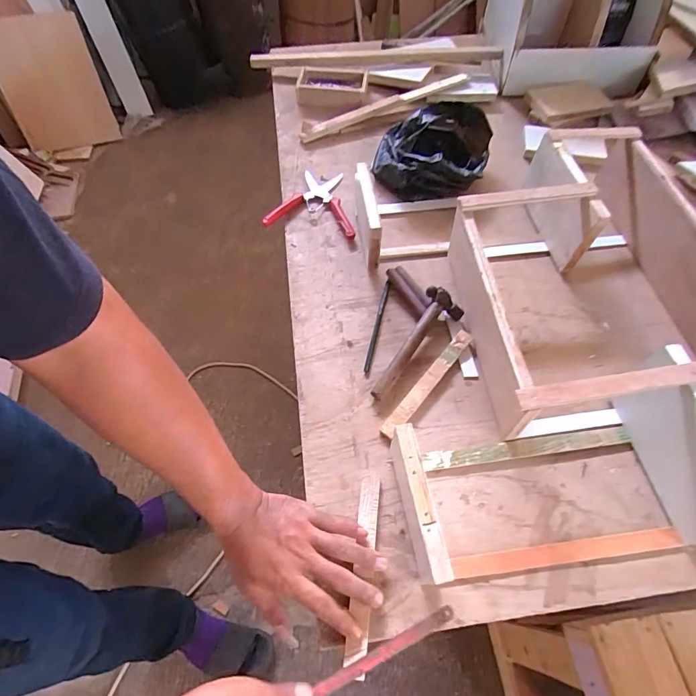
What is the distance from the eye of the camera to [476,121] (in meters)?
0.69

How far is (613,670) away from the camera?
20.37 inches

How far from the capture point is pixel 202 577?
1063mm

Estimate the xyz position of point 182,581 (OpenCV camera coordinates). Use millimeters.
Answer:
(-428, 605, 1058)

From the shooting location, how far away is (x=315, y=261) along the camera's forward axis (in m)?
0.64

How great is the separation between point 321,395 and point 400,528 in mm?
186

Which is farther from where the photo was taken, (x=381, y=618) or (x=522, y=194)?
(x=522, y=194)

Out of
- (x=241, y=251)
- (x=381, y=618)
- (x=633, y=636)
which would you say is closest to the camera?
(x=381, y=618)

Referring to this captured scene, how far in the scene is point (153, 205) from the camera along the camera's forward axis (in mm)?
1771

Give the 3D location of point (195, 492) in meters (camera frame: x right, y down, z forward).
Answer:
(-0.146, 0.138, 0.392)

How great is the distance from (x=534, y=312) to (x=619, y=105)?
1.628 ft

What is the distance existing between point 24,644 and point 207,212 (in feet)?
5.18

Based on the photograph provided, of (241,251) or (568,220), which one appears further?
(241,251)

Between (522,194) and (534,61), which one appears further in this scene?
(534,61)

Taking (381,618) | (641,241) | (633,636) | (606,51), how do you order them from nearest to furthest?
(381,618) → (633,636) → (641,241) → (606,51)

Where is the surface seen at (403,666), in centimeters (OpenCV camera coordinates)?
(13.0, 74.7, 96.1)

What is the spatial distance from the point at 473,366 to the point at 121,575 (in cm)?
106.3

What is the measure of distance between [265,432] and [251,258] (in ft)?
2.51

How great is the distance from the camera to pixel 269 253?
1606mm

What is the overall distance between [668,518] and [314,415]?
41.9 centimetres

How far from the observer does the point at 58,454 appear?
25.55 inches

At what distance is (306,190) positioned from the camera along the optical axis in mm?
710

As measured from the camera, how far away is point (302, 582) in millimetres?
402
